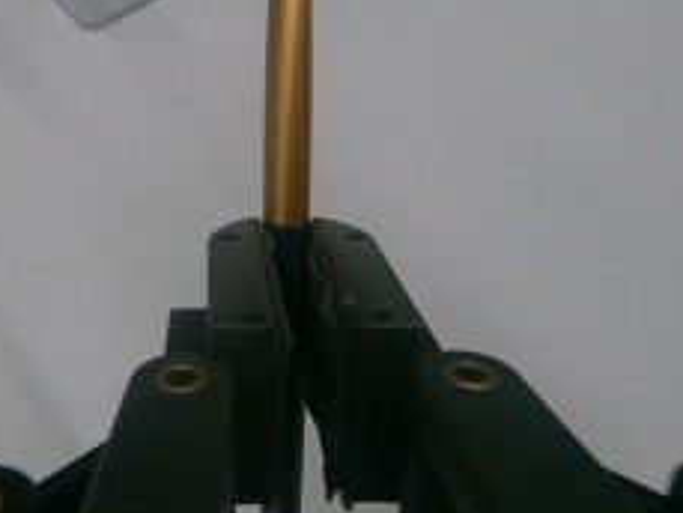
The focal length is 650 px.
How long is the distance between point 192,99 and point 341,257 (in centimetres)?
19.4

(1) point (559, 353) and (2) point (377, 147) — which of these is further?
(2) point (377, 147)

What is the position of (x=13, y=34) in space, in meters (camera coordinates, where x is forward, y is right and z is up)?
(0.262, -0.144, 0.098)

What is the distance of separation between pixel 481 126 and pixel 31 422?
7.90 inches

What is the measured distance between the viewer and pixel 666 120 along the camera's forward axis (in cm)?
28.6

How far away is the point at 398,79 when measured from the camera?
0.278 metres

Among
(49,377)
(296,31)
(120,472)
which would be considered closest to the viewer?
(120,472)

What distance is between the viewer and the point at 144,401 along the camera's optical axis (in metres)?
0.060

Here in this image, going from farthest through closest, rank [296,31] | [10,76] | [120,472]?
[10,76] → [296,31] → [120,472]

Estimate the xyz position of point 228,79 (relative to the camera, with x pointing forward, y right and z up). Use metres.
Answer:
(0.266, -0.048, 0.075)

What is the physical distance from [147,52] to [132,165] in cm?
6.0

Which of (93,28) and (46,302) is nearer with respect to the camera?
(46,302)

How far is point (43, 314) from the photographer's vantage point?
207 millimetres

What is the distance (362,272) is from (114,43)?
230 millimetres

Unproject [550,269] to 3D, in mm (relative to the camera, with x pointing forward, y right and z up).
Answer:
(245, 72, -4)

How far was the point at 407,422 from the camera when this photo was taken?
7.6 centimetres

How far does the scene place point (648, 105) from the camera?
0.947ft

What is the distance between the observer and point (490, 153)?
0.872ft

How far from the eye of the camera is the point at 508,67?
0.949 feet

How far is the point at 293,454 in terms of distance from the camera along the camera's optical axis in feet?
0.313

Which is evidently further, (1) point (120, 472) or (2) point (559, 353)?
(2) point (559, 353)

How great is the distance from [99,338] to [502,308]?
137 millimetres

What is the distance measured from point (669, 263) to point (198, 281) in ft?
0.549
